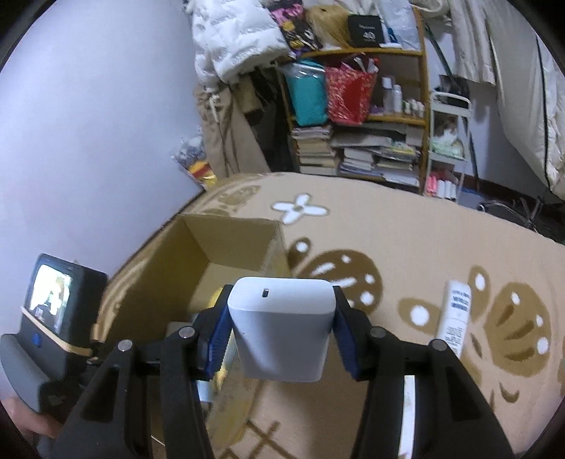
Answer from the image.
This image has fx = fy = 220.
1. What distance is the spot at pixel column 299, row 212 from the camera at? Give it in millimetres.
About 410 millimetres
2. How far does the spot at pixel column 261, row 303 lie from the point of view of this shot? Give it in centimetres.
About 9.3 centimetres
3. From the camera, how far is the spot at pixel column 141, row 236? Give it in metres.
About 1.094 metres
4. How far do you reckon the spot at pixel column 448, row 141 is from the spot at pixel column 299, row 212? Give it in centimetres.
About 86.5 centimetres
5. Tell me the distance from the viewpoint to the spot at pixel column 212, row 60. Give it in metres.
About 0.638 metres
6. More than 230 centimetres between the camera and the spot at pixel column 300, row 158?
No
